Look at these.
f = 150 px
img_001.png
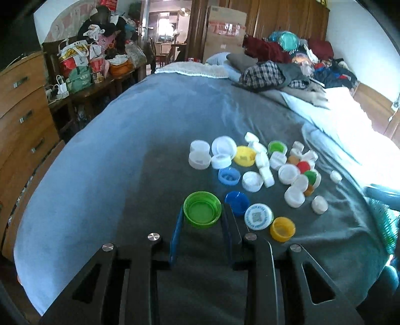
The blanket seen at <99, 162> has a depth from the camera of 197 millimetres.
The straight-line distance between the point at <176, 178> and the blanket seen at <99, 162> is 124 millimetres.
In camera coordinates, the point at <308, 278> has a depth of 45 millimetres.
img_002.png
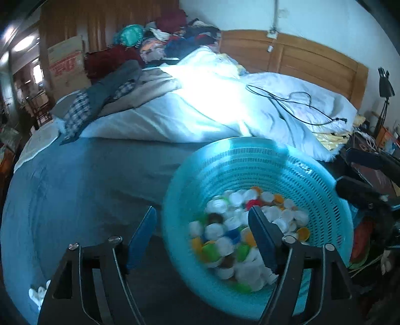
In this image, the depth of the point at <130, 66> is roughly 797 millimetres.
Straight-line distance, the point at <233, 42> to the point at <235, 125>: 1275 millimetres.
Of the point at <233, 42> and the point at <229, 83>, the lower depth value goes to the point at <229, 83>.
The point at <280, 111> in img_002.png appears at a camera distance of 501 millimetres.
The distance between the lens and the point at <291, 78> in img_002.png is 696 millimetres.
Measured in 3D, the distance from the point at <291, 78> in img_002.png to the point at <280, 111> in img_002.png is 462 millimetres.
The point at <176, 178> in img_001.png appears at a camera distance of 200 millimetres.
